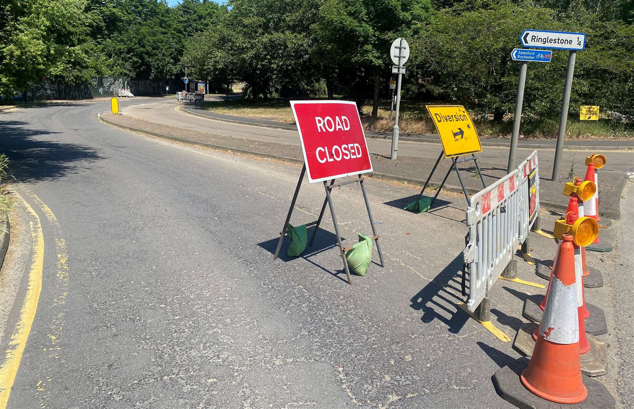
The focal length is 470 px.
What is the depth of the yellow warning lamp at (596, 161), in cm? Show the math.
Endpoints: (585, 161), (606, 161)
Real size ≈ 33.1 cm
Size in the image = 606 - 585 = 21 px
Distance from the camera = focal length × real size / size in the image = 470 × 33.1 / 21 = 740.8 cm
